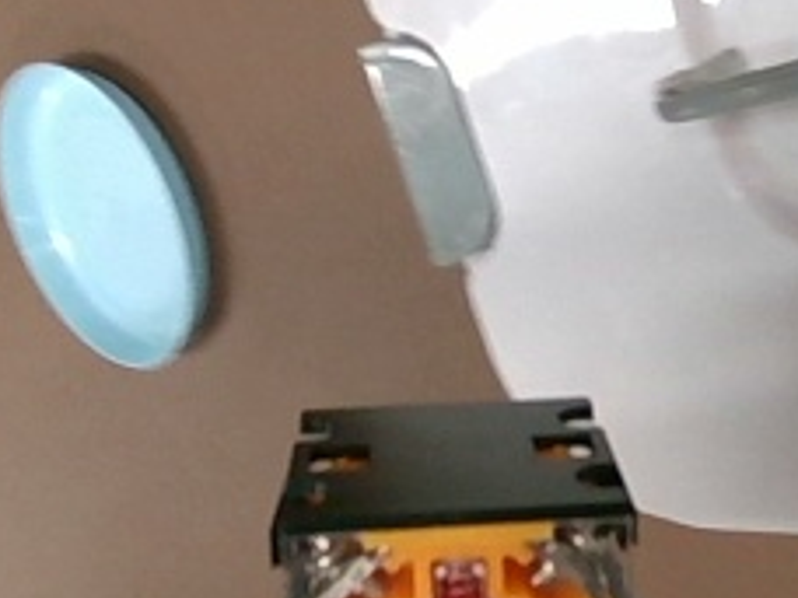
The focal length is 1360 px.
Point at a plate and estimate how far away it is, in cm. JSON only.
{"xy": [96, 197], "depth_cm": 79.2}
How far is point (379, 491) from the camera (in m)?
0.133
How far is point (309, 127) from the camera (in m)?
0.650
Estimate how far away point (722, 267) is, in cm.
32.8
